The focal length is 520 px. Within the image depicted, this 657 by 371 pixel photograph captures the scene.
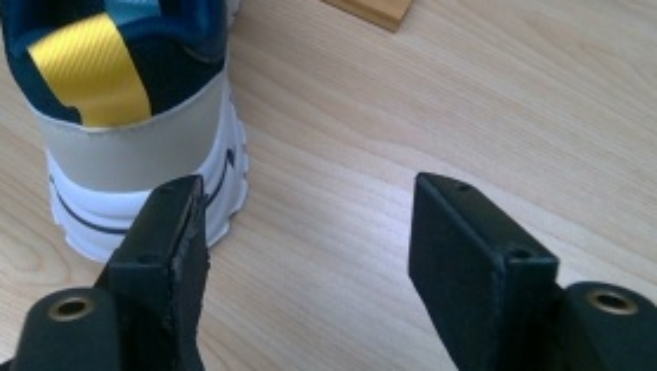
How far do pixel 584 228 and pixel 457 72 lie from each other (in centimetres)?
9.4

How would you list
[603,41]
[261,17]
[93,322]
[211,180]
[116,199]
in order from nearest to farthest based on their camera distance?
[93,322]
[116,199]
[211,180]
[261,17]
[603,41]

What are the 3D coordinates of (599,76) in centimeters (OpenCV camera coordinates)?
(13.7, -5.6, 27.9)

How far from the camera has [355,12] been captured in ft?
0.89

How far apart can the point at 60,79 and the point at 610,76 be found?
10.55 inches

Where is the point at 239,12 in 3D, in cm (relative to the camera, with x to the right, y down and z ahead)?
(-4.7, -9.1, 26.5)

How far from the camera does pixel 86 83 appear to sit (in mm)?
114

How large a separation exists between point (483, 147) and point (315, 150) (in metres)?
0.08

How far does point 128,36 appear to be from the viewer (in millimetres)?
124

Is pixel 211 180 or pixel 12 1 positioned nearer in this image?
pixel 12 1

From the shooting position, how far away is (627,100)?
0.899 ft

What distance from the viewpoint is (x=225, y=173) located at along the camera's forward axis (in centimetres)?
19.9

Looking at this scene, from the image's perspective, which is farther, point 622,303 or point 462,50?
point 462,50

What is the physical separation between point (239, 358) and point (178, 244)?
12.8cm

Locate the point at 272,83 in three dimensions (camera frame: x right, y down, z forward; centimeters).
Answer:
(-2.7, -4.9, 24.8)

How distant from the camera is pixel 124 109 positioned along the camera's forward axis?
0.443ft

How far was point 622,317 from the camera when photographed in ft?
0.23

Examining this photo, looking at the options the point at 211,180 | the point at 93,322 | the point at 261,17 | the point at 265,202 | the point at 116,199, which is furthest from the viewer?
the point at 261,17

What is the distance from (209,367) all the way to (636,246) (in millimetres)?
188

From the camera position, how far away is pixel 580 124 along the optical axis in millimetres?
263

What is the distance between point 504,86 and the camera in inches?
10.52

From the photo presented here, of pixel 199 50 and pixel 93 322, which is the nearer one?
pixel 93 322
